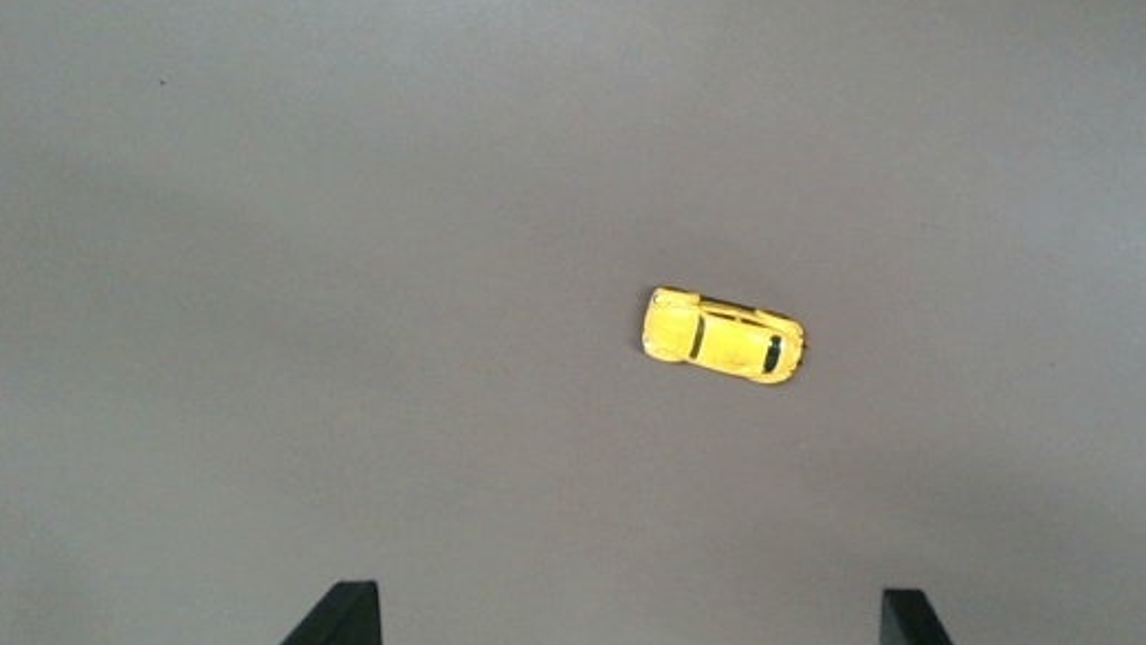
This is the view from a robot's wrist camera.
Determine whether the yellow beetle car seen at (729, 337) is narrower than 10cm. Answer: yes
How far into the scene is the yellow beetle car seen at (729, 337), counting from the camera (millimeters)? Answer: 552mm
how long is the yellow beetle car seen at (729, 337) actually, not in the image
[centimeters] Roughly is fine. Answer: 11cm
